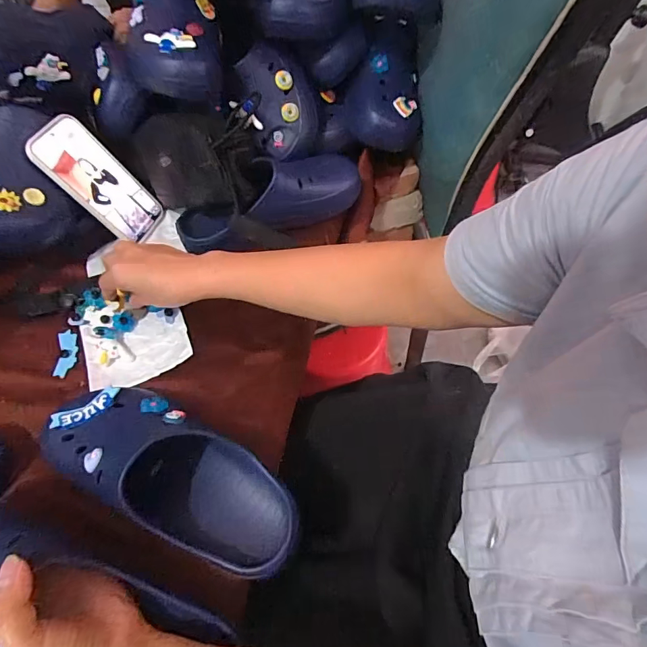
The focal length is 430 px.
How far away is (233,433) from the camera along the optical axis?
443 mm

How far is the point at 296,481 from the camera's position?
0.477m

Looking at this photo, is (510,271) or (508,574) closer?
(508,574)

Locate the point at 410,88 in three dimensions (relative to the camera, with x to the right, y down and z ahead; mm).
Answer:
(134, -361, 652)

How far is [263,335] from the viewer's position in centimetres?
50.4

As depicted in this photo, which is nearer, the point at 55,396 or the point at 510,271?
the point at 510,271

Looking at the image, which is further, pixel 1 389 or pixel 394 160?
pixel 394 160

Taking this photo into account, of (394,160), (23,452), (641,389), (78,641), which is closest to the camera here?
(641,389)

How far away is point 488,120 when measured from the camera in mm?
524

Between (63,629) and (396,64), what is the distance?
720 mm

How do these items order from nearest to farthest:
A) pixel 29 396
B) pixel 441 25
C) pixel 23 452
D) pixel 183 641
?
1. pixel 183 641
2. pixel 23 452
3. pixel 29 396
4. pixel 441 25

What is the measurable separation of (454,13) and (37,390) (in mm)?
675

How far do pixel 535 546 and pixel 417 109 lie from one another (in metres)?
0.595

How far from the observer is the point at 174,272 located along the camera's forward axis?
17.56 inches

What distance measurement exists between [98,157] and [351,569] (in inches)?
23.06

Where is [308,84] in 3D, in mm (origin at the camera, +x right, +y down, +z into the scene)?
(-22, -345, 615)

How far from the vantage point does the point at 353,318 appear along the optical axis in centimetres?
44.7

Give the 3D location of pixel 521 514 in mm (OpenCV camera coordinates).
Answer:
(116, 112, 248)

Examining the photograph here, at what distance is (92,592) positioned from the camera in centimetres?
30.8

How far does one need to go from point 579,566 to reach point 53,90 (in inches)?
27.72

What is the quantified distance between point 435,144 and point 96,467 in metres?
0.603

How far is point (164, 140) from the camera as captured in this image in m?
0.542

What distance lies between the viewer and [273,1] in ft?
1.721
